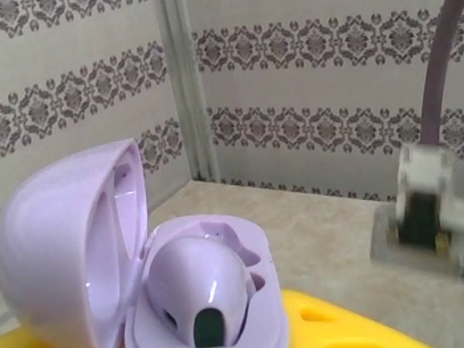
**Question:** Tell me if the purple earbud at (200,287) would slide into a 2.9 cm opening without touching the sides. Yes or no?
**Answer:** Yes

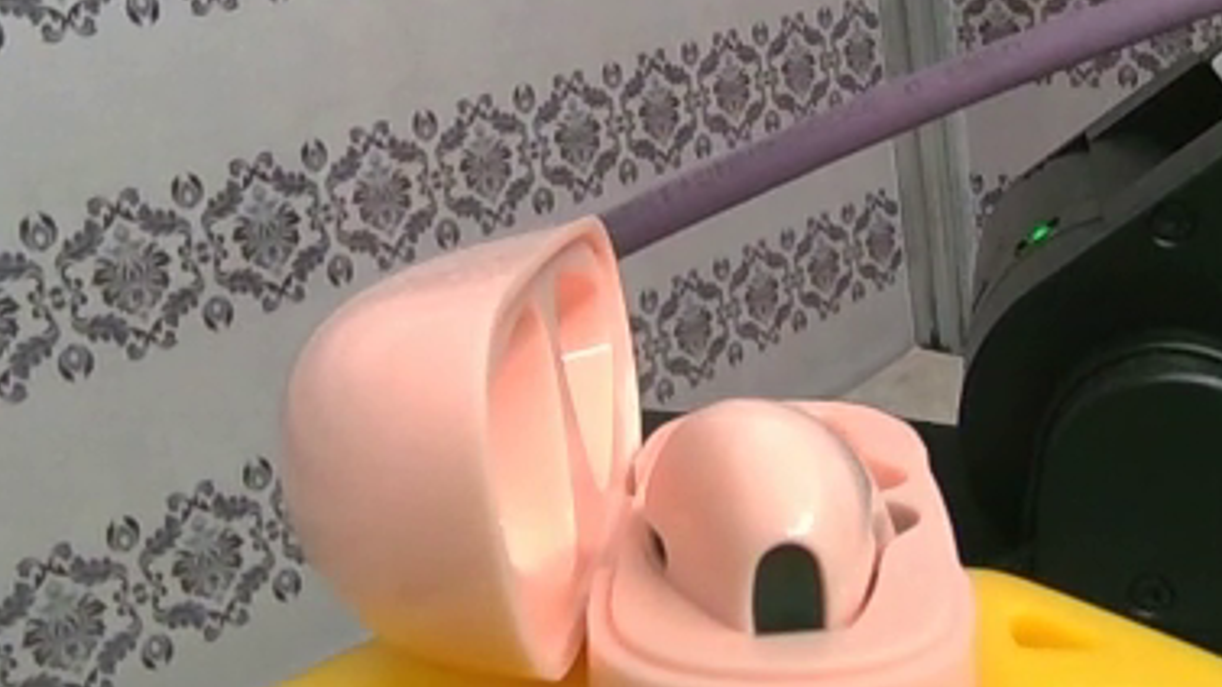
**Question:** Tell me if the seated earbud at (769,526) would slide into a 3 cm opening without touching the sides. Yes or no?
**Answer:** Yes

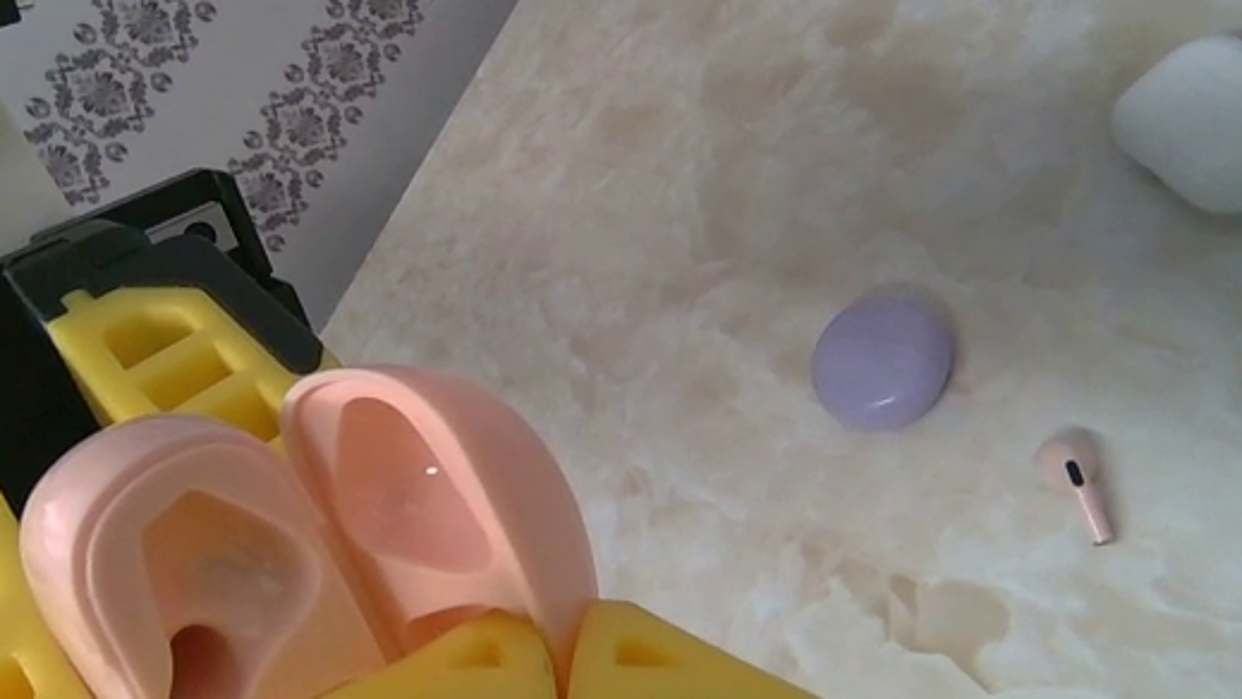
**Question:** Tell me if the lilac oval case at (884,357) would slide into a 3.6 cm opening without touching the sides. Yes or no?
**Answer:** No

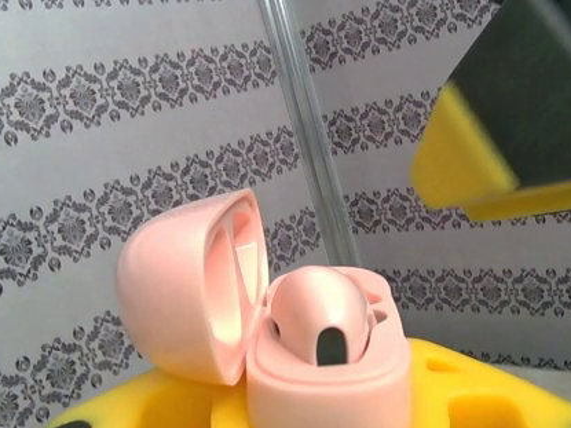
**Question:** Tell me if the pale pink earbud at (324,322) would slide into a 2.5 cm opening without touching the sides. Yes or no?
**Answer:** Yes

